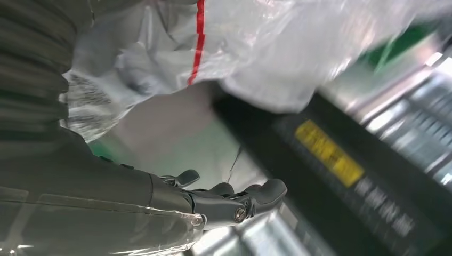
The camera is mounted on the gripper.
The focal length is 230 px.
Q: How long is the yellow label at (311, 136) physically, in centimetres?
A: 9 centimetres.
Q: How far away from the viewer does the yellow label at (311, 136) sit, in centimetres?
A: 29 centimetres.
